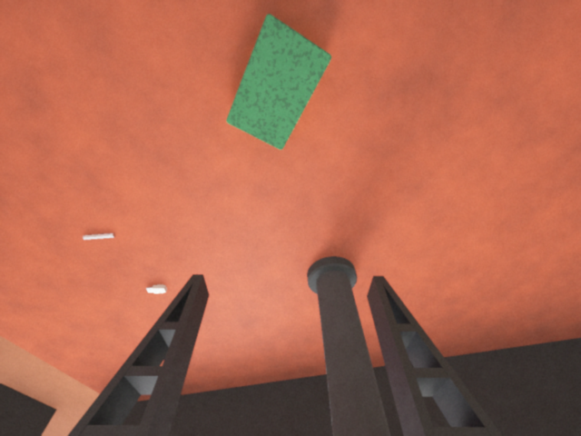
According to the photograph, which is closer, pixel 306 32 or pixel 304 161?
pixel 306 32

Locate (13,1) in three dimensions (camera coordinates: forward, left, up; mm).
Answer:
(249, 267, 208)

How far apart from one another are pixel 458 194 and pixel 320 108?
249 millimetres

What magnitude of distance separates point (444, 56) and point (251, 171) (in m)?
0.259

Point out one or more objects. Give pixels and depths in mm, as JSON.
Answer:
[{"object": "plug", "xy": [157, 289], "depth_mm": 482}, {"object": "sponge", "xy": [277, 83], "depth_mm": 261}]

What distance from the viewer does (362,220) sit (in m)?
0.411

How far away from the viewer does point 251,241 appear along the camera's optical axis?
0.432 metres

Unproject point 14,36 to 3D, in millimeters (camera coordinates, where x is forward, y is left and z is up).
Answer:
(265, 283, 185)

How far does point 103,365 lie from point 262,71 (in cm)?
80.4

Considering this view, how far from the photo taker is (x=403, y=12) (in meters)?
0.260

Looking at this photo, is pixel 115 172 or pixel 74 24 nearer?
pixel 74 24

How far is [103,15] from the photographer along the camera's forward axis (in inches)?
10.12

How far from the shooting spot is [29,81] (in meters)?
0.289

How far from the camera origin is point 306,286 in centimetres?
50.2

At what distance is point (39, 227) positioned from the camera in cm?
40.7

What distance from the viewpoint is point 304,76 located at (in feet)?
0.846

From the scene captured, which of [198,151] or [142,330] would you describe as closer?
[198,151]

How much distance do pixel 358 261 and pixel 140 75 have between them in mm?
412
